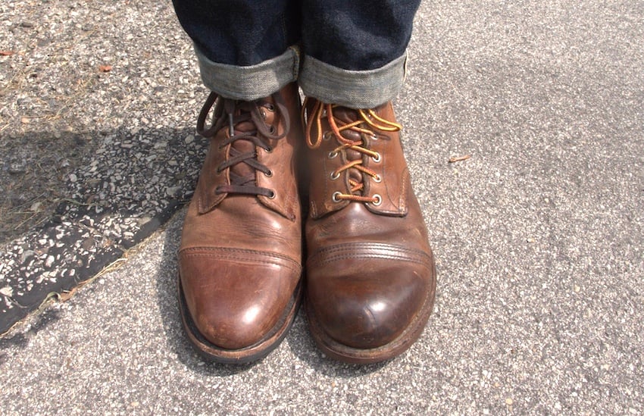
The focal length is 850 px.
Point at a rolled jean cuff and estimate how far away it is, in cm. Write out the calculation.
Position in the image: (351, 82)
Endpoints: (299, 82), (401, 84)
Apparent size = sqrt((401 - 299)**2 + (84 - 82)**2) = 102 px
Actual size ~ 9.7 cm
Distance = focal length * actual size / apparent size = 850 * 9.7 / 102 = 80.8 cm
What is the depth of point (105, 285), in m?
0.862
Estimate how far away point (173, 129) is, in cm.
102.3
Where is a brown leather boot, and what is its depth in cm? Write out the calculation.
Position in the image: (242, 229)
Endpoints: (229, 361), (258, 100)
Apparent size = sqrt((258 - 229)**2 + (361 - 100)**2) = 263 px
Actual size ~ 25.5 cm
Distance = focal length * actual size / apparent size = 850 * 25.5 / 263 = 82.4 cm
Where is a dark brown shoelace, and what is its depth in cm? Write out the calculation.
Position in the image: (242, 137)
Endpoints: (240, 101), (247, 194)
Apparent size = sqrt((247 - 240)**2 + (194 - 101)**2) = 93 px
Actual size ~ 9.3 cm
Distance = focal length * actual size / apparent size = 850 * 9.3 / 93 = 85.0 cm
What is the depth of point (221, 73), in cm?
79.0
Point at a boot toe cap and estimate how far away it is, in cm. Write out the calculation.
Position in the image: (367, 301)
Endpoints: (311, 310), (429, 289)
Apparent size = sqrt((429 - 311)**2 + (310 - 289)**2) = 120 px
Actual size ~ 11.0 cm
Distance = focal length * actual size / apparent size = 850 * 11.0 / 120 = 77.9 cm
